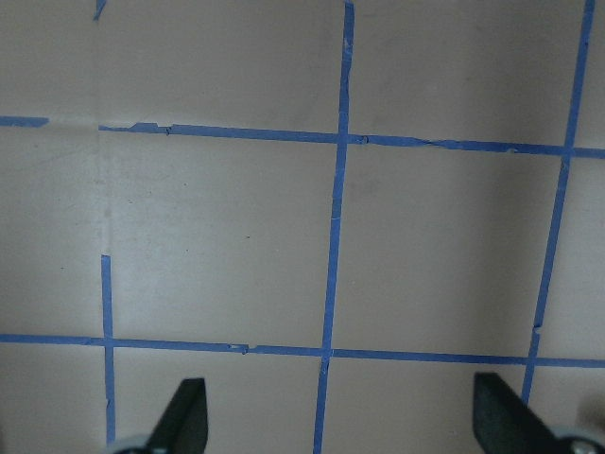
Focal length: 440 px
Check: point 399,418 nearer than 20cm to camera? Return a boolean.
False
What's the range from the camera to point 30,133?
45.2cm
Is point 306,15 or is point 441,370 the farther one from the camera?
Point 441,370
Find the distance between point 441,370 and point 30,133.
51.7cm
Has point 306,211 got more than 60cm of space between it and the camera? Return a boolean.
False
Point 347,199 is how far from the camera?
47.0cm
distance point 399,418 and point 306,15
45.8cm
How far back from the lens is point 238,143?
45.7cm
